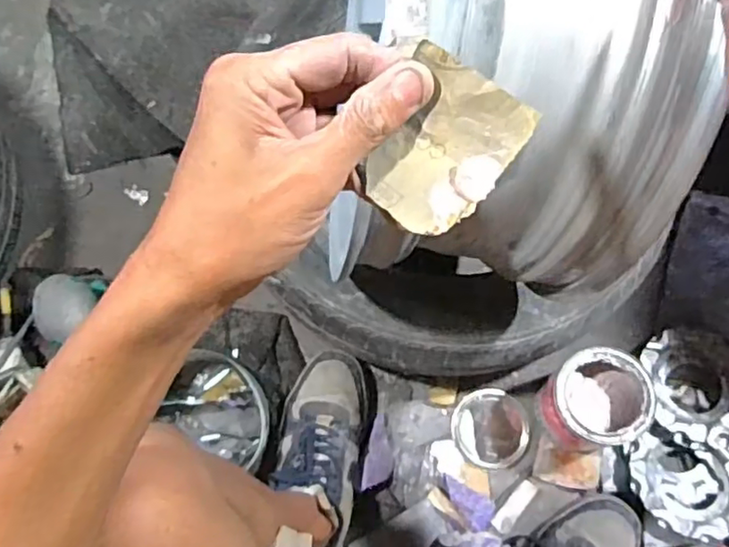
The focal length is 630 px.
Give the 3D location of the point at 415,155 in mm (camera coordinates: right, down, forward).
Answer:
(21, -49, 258)

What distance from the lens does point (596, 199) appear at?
43.4 centimetres

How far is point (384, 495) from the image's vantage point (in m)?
0.768

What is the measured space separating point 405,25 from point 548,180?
0.209m

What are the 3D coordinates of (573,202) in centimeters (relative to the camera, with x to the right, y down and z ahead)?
(14.8, -5.0, 44.3)

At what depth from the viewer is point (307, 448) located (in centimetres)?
69.9

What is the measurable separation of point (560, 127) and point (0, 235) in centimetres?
72.2

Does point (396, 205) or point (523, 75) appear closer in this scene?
point (396, 205)

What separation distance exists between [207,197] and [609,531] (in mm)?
670

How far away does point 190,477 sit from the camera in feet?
1.135

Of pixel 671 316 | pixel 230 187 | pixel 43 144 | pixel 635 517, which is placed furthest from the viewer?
pixel 43 144

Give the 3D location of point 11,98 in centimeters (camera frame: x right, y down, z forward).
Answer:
(-50.9, -25.2, 90.1)

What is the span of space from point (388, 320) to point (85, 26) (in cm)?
67.4

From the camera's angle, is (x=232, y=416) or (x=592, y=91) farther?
(x=232, y=416)

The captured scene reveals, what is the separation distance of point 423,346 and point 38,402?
45.0 cm

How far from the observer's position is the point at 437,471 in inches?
30.59

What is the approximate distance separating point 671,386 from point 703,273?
0.480 ft

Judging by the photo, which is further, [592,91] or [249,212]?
[592,91]

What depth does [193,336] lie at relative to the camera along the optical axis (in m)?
0.257

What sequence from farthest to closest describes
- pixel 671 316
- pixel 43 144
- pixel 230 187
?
pixel 43 144 → pixel 671 316 → pixel 230 187

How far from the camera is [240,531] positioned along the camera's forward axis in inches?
14.64

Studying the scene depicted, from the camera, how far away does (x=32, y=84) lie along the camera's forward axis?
3.001 ft

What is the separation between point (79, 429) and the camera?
9.81 inches
